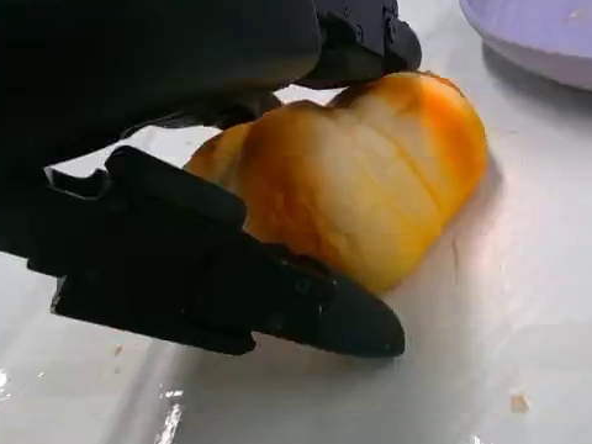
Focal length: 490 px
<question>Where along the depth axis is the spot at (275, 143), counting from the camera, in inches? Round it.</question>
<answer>5 in</answer>
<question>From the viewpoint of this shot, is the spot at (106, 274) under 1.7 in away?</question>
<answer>no</answer>
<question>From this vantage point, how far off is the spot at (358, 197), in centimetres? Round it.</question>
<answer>12 cm</answer>
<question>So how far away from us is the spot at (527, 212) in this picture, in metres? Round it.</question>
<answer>0.14 m</answer>
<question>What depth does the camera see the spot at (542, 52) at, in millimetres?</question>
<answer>148 mm</answer>
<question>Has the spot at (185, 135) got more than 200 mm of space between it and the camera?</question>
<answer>yes</answer>
